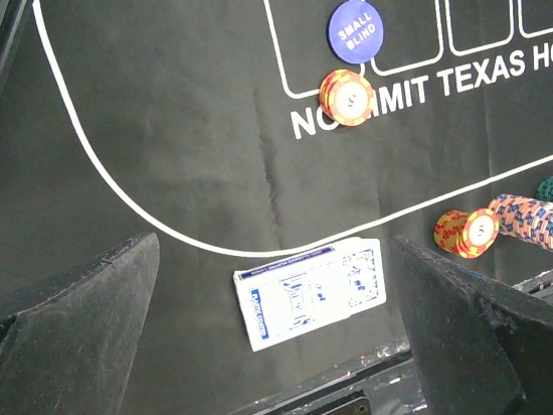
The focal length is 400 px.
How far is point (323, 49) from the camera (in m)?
0.31
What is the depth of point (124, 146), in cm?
28.1
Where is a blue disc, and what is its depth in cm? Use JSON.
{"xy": [356, 27], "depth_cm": 31.0}
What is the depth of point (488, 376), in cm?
8.1
